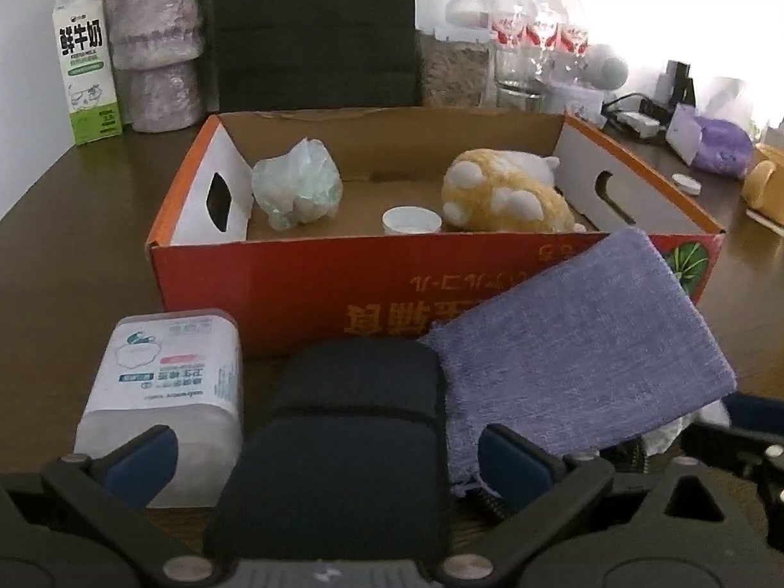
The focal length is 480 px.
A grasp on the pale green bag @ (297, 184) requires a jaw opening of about 0.06 m.
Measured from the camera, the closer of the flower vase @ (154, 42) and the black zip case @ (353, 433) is the black zip case.
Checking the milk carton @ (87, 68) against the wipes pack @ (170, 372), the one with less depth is the wipes pack.
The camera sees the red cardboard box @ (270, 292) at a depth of 0.23 m.
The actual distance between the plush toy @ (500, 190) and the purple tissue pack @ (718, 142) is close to 0.52 m.
